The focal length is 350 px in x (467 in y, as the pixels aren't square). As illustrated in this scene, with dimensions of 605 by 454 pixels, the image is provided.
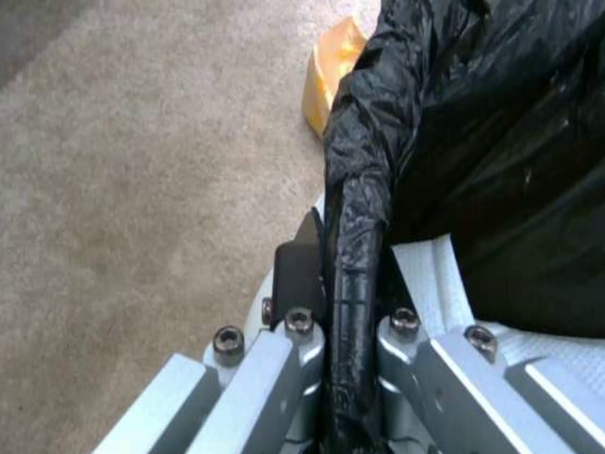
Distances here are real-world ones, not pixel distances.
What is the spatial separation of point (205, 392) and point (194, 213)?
1.351ft

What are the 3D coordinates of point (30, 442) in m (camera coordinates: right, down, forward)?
(-0.264, 0.157, 0.334)

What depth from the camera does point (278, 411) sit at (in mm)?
77

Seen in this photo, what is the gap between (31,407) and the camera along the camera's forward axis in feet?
1.13

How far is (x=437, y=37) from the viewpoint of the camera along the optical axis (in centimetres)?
14.0

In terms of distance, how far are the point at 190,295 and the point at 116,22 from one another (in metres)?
0.39

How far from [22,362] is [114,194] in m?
0.18

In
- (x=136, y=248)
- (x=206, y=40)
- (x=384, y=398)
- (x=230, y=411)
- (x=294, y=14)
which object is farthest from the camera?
(x=294, y=14)

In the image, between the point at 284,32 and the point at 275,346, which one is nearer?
the point at 275,346

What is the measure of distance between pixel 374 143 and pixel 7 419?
1.365ft

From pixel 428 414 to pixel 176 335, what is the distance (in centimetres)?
36.8

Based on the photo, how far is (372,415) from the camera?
8.9 centimetres

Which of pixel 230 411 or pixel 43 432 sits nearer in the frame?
pixel 230 411

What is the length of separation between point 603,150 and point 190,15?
619 mm

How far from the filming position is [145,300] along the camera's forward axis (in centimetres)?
41.1

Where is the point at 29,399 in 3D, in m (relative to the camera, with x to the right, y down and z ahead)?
(-0.275, 0.131, 0.348)

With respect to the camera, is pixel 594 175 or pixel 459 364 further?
pixel 594 175

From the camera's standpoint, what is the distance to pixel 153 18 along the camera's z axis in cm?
60.6

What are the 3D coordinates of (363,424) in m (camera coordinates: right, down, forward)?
(0.015, 0.037, 0.088)

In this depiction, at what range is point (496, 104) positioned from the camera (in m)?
0.17

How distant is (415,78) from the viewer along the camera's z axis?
13.1cm

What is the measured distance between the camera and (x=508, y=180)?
0.20 metres

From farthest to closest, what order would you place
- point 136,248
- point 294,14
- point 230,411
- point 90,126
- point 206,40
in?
point 294,14 > point 206,40 > point 90,126 > point 136,248 > point 230,411
